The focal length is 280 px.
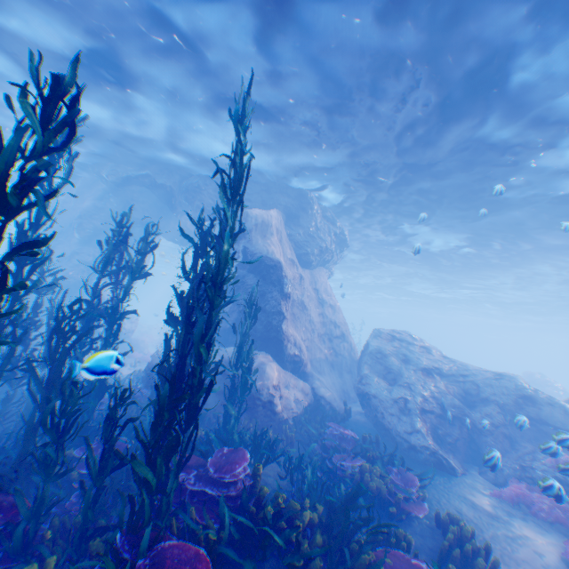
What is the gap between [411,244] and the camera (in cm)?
2275

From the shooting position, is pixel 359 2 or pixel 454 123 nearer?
pixel 359 2

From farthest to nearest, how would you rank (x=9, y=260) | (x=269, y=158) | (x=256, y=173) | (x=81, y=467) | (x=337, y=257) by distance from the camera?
(x=337, y=257)
(x=256, y=173)
(x=269, y=158)
(x=81, y=467)
(x=9, y=260)

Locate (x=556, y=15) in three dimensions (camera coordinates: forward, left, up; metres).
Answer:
(6.61, -6.33, 6.25)

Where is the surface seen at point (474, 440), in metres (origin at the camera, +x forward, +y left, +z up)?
(10.65, -7.10, -5.84)

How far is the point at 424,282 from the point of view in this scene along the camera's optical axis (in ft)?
112

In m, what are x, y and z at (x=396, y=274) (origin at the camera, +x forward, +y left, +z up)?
(32.78, -12.86, 1.18)

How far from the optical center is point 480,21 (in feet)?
23.0

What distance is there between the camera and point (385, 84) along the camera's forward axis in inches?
362

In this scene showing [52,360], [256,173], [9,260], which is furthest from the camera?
[256,173]

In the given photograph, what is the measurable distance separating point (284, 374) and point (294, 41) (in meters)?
11.3

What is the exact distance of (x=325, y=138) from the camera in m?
12.2

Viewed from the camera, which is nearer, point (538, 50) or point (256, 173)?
point (538, 50)

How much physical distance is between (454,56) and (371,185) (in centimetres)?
736

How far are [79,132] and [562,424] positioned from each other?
2576cm

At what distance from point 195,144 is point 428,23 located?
10.9 meters

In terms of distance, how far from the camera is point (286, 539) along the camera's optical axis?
15.5 ft

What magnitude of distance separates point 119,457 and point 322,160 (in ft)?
44.8

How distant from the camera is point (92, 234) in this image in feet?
67.9

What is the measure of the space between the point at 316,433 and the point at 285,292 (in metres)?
5.27

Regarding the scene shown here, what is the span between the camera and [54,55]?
10.5 meters

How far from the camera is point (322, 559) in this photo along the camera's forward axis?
509cm

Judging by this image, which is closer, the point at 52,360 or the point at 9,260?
the point at 9,260
